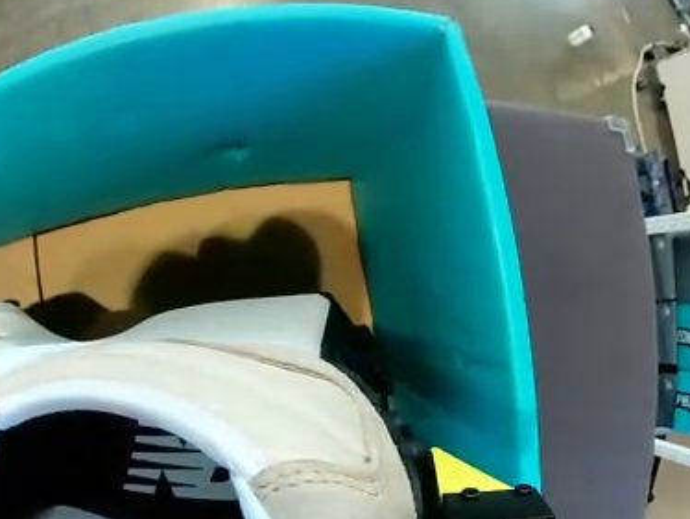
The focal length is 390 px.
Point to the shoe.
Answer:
(157, 466)

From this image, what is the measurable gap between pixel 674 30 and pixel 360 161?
3.45 metres

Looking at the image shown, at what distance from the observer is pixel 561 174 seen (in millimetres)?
301

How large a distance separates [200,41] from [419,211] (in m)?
0.11

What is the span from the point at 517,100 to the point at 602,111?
1.746 ft

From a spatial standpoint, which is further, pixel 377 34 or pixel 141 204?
pixel 141 204

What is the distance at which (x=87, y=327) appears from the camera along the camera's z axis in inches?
7.70

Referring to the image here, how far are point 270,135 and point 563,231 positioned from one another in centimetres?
25.5

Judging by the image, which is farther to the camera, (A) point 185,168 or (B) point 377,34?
(A) point 185,168

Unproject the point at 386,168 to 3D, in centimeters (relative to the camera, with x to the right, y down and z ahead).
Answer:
(1.9, -4.4, 18.3)

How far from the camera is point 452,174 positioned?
12.7 centimetres

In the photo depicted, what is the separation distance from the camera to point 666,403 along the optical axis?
895mm

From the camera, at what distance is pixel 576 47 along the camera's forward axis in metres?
1.40

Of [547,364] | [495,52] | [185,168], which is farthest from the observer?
[495,52]

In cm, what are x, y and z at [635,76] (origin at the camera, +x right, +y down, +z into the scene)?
(150.5, -107.6, 151.0)

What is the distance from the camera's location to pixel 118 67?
97 millimetres

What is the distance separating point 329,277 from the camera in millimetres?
233

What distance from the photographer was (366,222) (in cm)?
22.4
